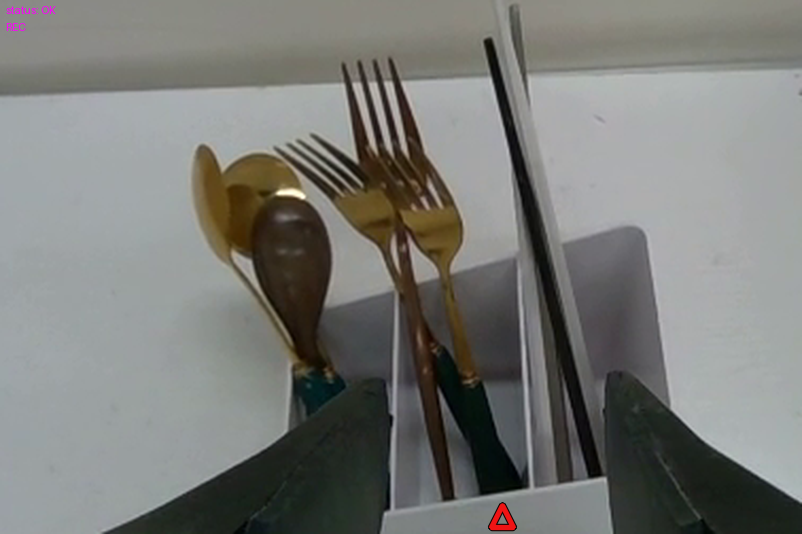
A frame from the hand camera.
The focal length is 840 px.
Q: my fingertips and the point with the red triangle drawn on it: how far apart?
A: 17.2 centimeters
